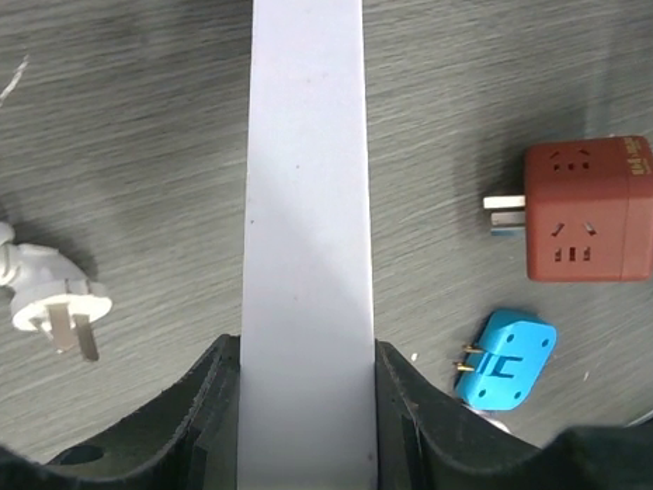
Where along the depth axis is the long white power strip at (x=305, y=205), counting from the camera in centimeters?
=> 13.8
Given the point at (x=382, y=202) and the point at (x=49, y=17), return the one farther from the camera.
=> point at (x=382, y=202)
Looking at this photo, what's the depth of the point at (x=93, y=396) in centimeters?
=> 23.4
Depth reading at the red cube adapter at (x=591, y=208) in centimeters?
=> 25.0
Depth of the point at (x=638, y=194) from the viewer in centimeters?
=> 24.2
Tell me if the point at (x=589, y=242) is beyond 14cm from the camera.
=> yes
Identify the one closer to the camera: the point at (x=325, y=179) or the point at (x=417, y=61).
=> point at (x=325, y=179)
